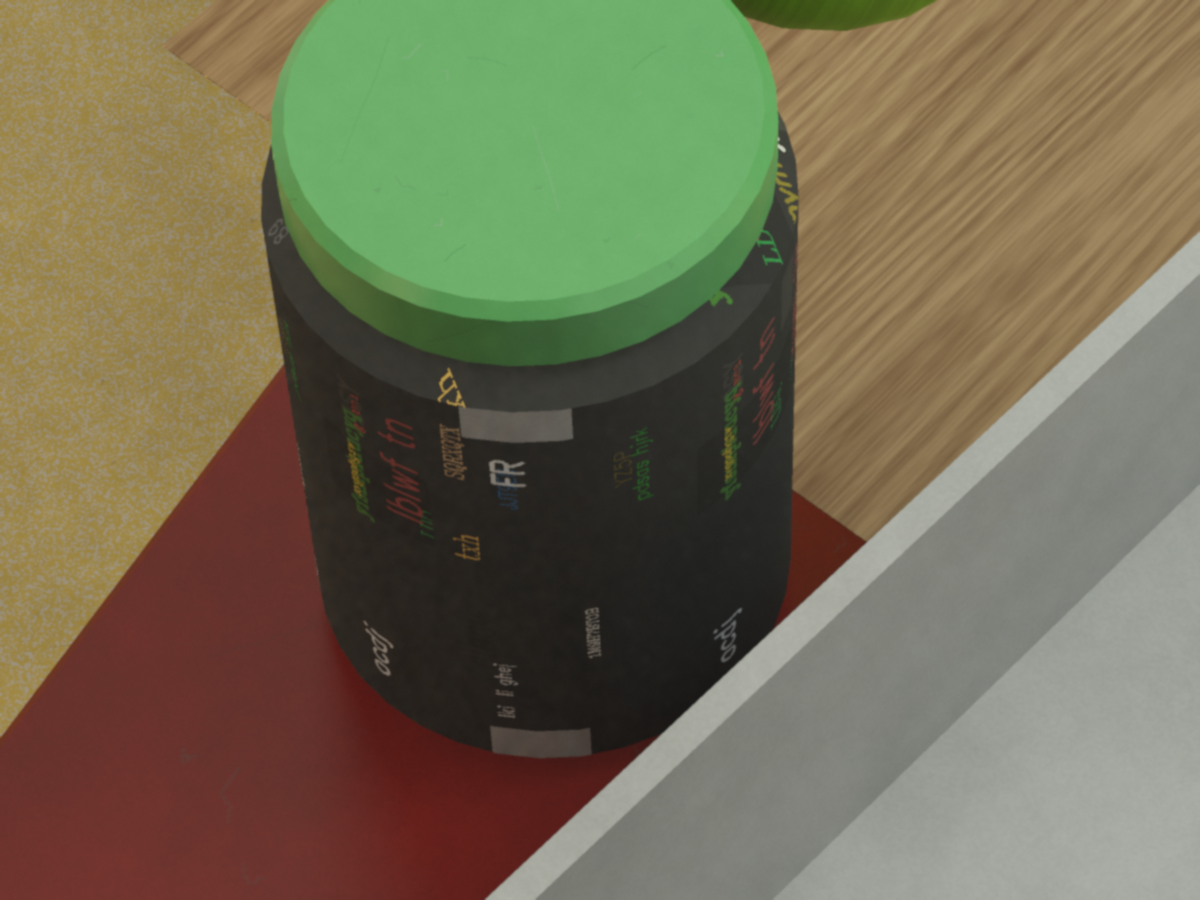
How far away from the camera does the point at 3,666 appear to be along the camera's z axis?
1.466 meters

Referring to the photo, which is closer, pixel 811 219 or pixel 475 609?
pixel 475 609

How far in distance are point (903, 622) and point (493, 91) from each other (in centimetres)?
10.6

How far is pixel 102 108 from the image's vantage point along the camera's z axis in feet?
5.272

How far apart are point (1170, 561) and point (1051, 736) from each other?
0.132ft

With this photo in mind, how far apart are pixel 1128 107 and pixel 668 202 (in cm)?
19.2

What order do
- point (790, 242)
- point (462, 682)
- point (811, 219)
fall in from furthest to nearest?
point (811, 219) → point (462, 682) → point (790, 242)

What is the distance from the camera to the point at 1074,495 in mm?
653

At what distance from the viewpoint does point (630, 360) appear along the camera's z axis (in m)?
0.587

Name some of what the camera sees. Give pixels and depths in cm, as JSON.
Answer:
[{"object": "jar", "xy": [538, 354], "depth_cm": 58.0}]

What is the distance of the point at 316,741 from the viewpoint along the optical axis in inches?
26.78

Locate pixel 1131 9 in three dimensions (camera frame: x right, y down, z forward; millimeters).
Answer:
(99, -82, 763)

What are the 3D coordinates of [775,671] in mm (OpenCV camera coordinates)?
(26, 32, 598)

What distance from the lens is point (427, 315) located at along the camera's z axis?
1.891 feet

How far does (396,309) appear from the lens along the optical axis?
579mm

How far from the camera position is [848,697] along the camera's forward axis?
2.062 feet

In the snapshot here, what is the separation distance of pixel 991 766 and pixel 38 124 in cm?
99.2

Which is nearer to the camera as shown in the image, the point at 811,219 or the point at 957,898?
the point at 957,898
